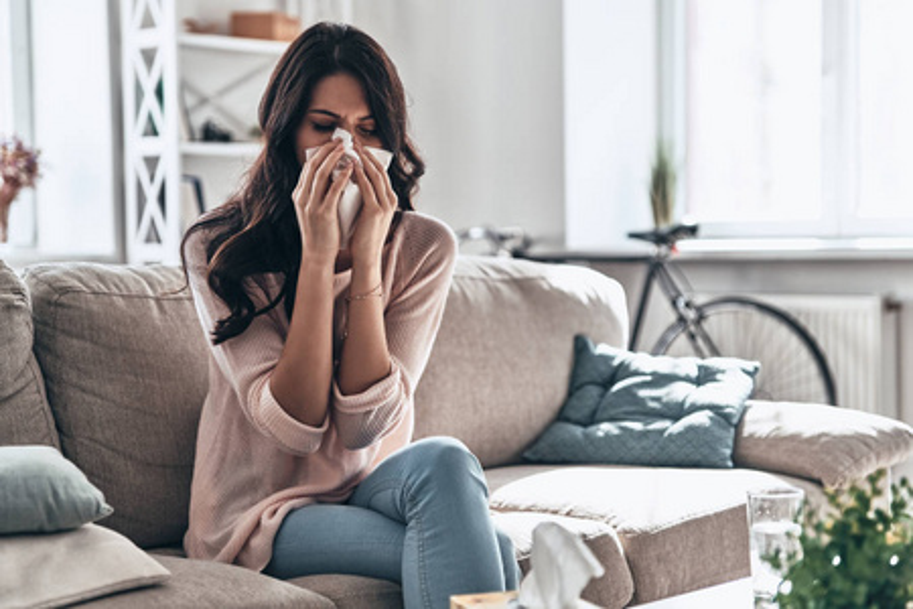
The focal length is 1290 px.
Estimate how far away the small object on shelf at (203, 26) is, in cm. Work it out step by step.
Opposite edges: (182, 23), (219, 30)
True size ≈ 14.5 cm
Size in pixels = sqrt((219 - 182)^2 + (30 - 23)^2) = 38 px
Depth = focal length * true size / size in pixels = 1290 * 14.5 / 38 = 492.2 cm
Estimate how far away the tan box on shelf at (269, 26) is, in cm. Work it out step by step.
Opposite edges: (229, 21), (301, 28)
True size ≈ 28.4 cm
Size in pixels = sqrt((301 - 229)^2 + (28 - 21)^2) = 72 px
Depth = focal length * true size / size in pixels = 1290 * 28.4 / 72 = 508.8 cm
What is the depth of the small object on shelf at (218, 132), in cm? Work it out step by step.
Opposite edges: (200, 136), (233, 136)
True size ≈ 12.6 cm
Size in pixels = 233 - 200 = 33 px
Depth = focal length * true size / size in pixels = 1290 * 12.6 / 33 = 492.5 cm
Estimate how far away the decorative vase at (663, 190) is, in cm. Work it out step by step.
Opposite edges: (662, 141), (656, 229)
True size ≈ 31.6 cm
Size in pixels = sqrt((662 - 656)^2 + (229 - 141)^2) = 88 px
Depth = focal length * true size / size in pixels = 1290 * 31.6 / 88 = 463.2 cm
